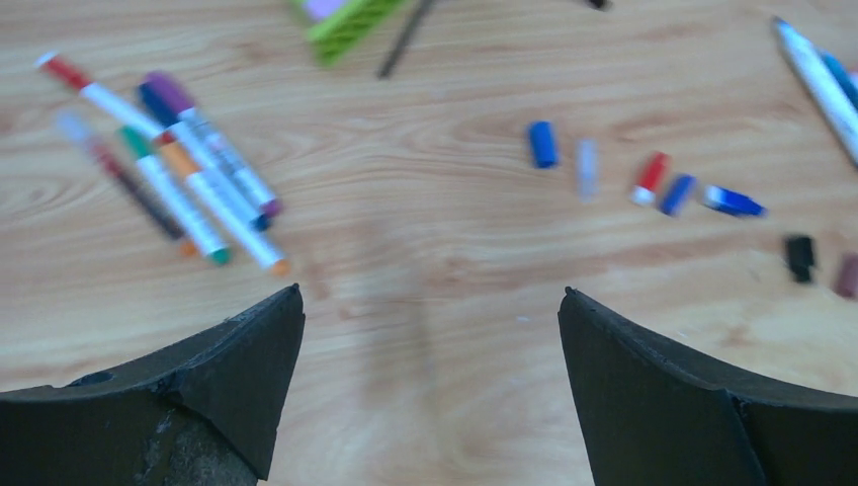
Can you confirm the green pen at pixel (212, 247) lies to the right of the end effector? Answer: no
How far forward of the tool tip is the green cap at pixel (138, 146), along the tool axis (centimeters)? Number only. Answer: 16.3
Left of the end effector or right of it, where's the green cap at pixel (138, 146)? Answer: left
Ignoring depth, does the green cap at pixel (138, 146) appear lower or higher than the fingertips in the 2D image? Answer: higher
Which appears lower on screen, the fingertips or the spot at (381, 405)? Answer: the spot at (381, 405)
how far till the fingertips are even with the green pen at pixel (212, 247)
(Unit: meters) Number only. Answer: 0.095
